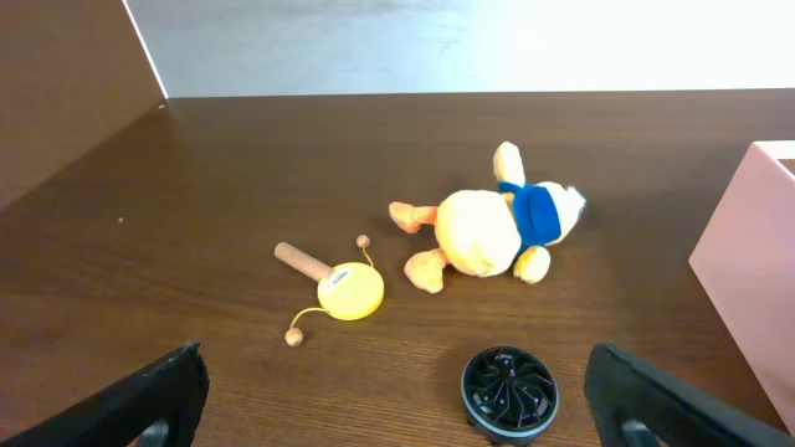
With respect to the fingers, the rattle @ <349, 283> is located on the left.
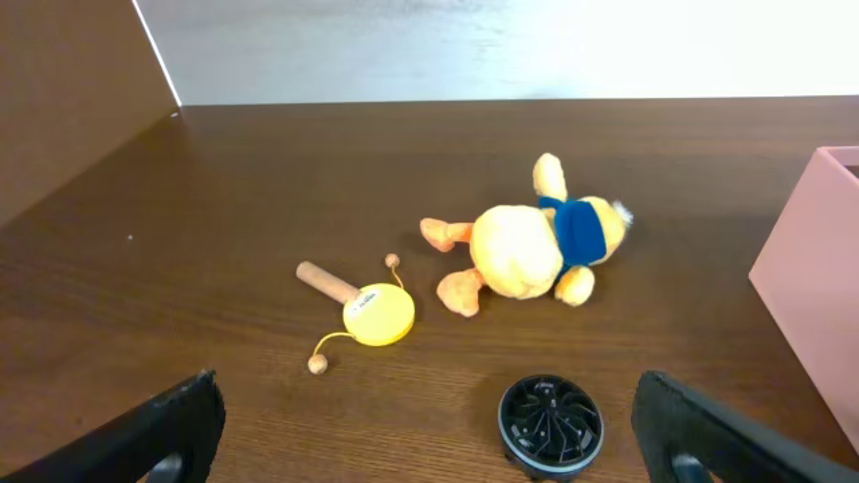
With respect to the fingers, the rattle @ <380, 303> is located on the left.
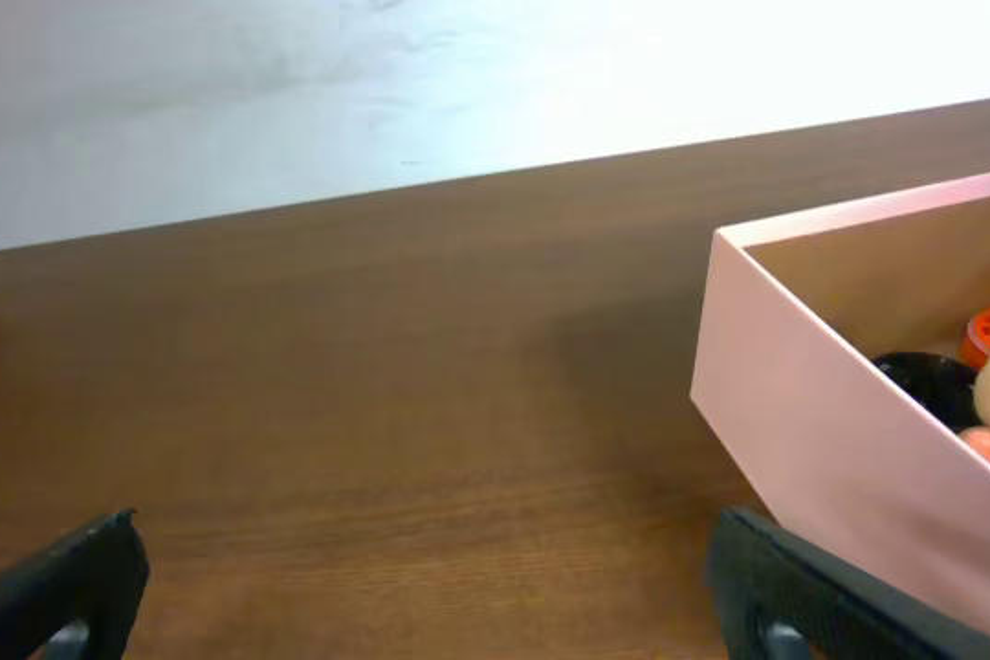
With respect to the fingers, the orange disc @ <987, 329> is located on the right.
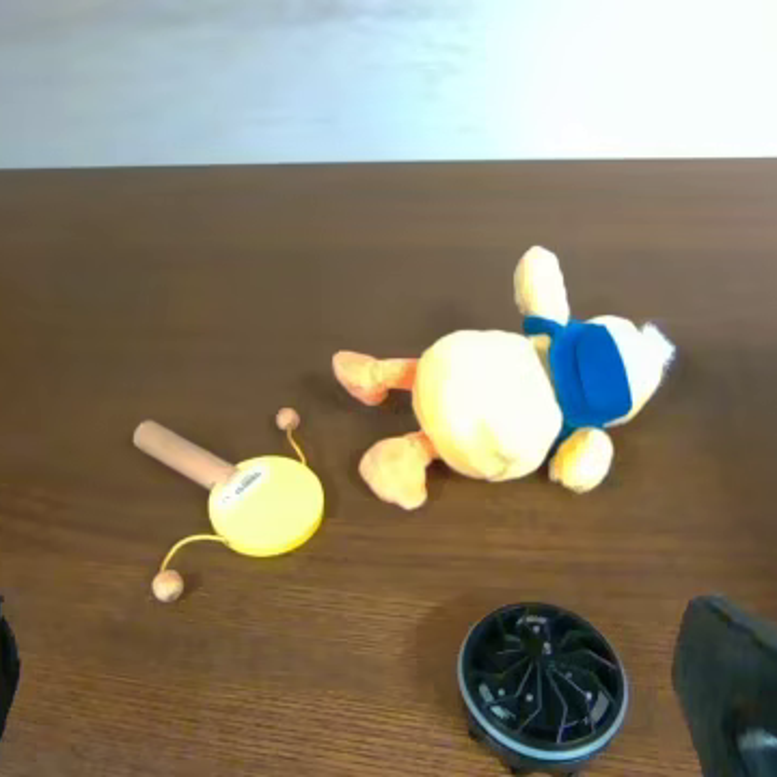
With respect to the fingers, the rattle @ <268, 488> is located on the left.
